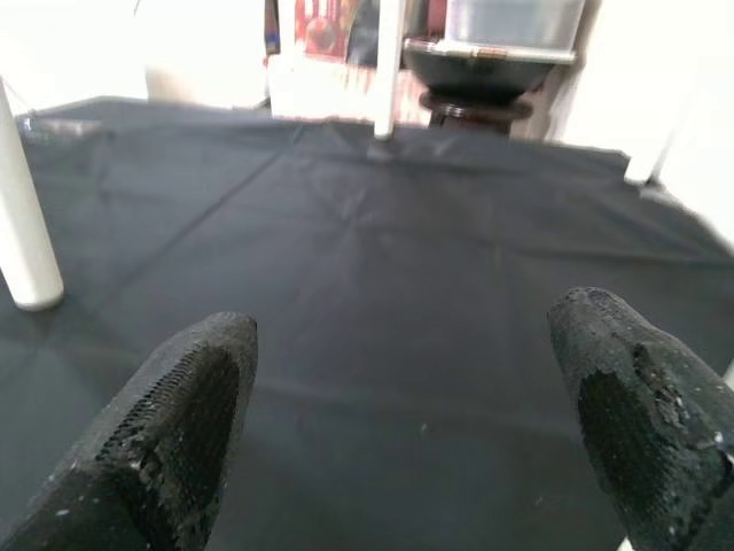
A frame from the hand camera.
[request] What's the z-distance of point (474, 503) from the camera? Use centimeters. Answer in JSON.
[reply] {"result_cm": 21.5}
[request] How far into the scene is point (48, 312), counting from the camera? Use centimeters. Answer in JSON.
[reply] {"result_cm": 31.6}
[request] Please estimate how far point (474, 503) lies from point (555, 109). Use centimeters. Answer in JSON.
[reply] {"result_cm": 97.9}
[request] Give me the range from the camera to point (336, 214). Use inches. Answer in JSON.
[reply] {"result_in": 18.8}
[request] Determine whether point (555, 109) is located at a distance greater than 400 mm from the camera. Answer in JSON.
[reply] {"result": true}
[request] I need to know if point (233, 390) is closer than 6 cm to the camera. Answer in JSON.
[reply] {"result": false}
